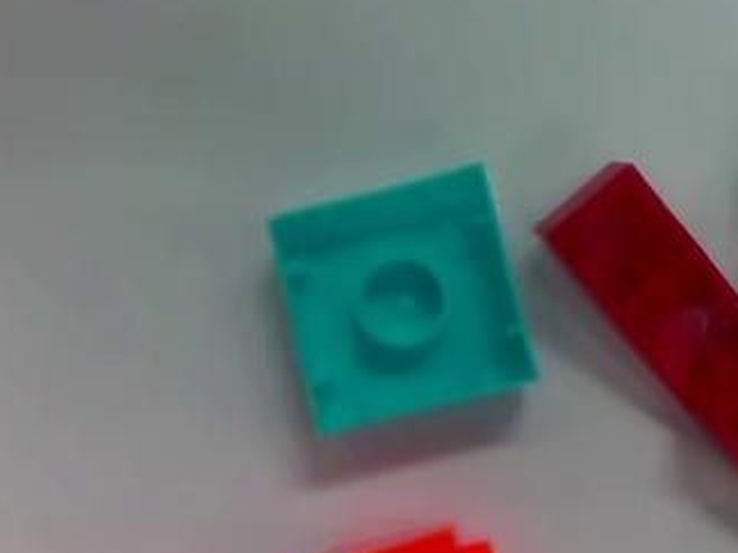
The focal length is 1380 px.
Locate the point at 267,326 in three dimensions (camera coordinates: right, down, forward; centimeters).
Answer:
(-1.5, 0.7, 20.2)

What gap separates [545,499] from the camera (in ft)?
0.646

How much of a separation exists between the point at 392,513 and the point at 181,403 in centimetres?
3.4

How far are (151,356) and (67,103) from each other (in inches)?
1.59

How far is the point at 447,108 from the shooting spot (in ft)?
0.666

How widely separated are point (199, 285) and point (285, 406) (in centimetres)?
2.2

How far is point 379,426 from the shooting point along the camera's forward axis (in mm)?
200

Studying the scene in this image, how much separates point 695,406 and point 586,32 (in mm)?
56

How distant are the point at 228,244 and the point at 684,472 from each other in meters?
0.072

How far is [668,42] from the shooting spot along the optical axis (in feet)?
0.660

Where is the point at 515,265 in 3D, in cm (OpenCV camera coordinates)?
(2.1, -0.2, 20.0)

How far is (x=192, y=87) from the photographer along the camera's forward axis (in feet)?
0.677

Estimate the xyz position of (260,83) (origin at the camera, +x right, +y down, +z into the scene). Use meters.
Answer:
(-0.016, -0.029, 0.206)

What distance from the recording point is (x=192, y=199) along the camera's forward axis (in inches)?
8.07

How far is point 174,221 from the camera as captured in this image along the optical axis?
0.672 feet

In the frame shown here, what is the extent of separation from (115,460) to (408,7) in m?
0.079

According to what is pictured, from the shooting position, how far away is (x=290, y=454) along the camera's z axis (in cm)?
20.1

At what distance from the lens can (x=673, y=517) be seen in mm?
195
